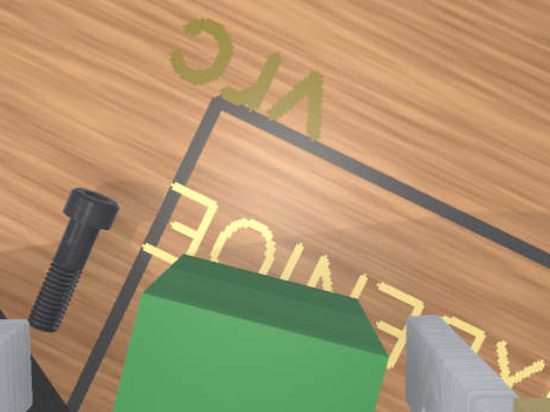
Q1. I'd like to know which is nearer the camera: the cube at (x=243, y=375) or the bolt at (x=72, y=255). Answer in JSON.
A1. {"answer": "cube"}

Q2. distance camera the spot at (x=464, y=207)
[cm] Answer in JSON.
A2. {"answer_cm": 15.4}

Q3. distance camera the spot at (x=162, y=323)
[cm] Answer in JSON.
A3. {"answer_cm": 11.0}

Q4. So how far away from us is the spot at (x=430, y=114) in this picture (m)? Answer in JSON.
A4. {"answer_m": 0.152}

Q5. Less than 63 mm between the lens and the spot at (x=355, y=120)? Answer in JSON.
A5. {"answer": false}

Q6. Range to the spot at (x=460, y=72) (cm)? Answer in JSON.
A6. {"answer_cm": 15.2}

